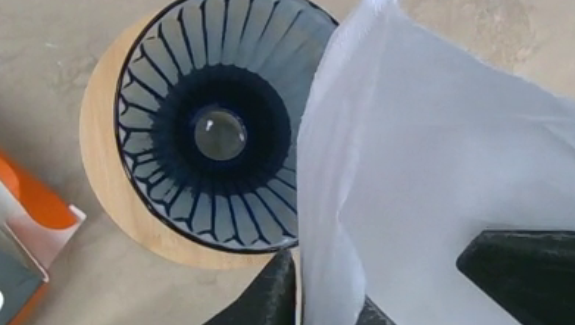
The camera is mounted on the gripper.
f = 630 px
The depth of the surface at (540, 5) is 50.6 cm.
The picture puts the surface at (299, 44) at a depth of 25.2 cm.
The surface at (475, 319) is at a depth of 14.4 cm.
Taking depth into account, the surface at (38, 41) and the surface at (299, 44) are 21.9 cm apart.
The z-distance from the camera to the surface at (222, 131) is 29.4 cm.
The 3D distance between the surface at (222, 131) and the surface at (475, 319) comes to 17.4 cm.
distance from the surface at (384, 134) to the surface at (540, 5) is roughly 43.6 cm
